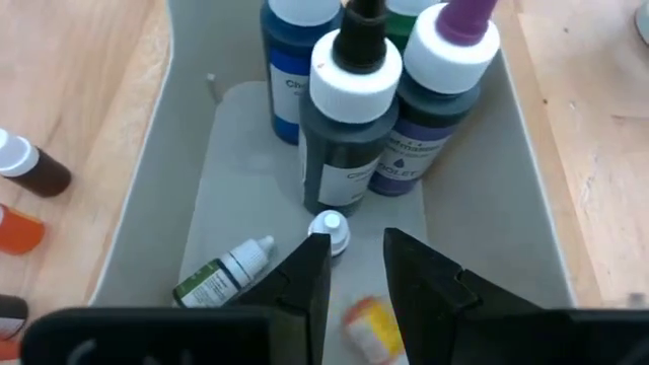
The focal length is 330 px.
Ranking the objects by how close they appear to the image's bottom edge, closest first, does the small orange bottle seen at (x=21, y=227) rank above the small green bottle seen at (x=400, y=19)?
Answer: yes
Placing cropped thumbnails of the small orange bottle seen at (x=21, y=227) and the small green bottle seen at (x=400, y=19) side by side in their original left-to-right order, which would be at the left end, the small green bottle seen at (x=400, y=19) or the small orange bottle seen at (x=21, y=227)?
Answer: the small orange bottle
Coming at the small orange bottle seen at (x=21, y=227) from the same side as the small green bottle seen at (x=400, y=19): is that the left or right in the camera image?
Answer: right
